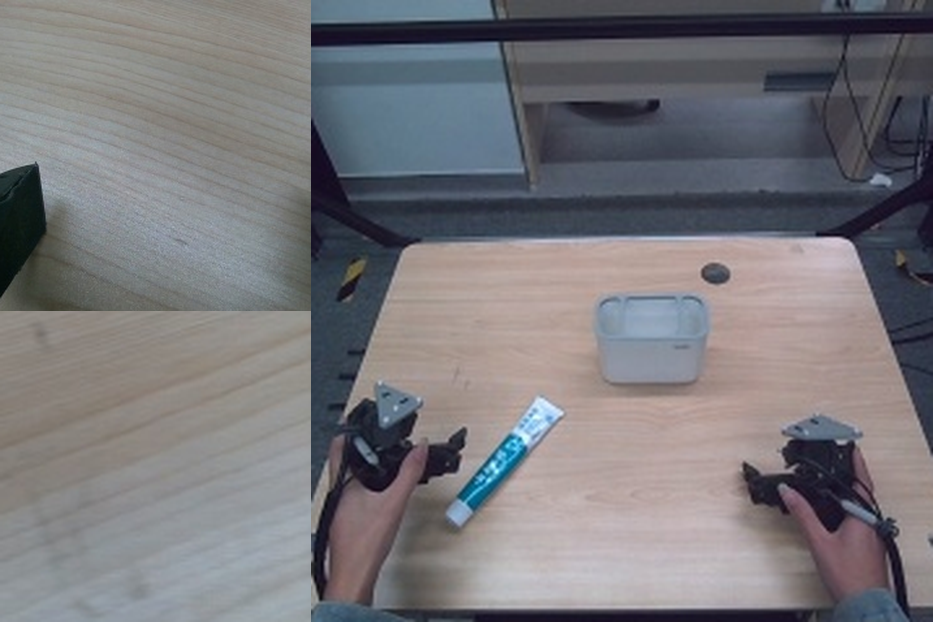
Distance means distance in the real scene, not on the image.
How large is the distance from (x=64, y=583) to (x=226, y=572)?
47 mm

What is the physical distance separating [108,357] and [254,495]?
0.232ft

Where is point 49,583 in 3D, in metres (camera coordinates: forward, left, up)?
(0.161, 0.032, -0.034)

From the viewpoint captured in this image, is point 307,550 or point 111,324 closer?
point 307,550

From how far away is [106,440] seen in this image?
0.183 m

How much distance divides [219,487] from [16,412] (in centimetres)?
7.3

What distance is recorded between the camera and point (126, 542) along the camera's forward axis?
16.8cm

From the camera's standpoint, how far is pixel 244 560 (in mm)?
168

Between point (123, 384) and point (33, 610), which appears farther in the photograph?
point (123, 384)

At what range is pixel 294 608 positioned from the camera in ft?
0.532

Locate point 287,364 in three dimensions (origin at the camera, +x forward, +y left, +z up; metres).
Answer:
(0.200, -0.044, 0.036)

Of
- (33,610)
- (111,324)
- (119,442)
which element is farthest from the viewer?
(111,324)

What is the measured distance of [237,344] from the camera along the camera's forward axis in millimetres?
203

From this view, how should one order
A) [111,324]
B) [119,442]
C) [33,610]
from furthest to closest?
[111,324] → [119,442] → [33,610]

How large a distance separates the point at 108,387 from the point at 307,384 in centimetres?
6.7

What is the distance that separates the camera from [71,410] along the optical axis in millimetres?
188

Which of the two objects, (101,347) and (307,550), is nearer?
(307,550)

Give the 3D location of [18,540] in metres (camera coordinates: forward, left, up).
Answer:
(0.166, 0.043, -0.023)

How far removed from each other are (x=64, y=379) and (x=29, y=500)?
4.8 centimetres

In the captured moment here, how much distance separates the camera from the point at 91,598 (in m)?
0.160

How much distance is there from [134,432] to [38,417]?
33mm

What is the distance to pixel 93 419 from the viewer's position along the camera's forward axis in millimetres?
186

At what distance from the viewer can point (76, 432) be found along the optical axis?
184mm
